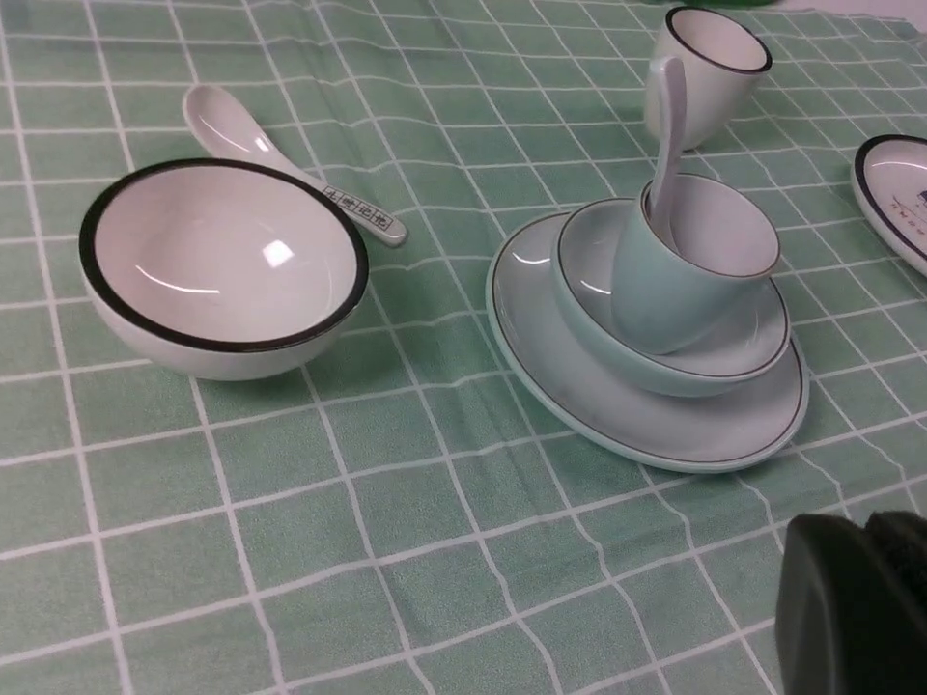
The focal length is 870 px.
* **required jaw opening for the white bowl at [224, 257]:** 0.109 meters
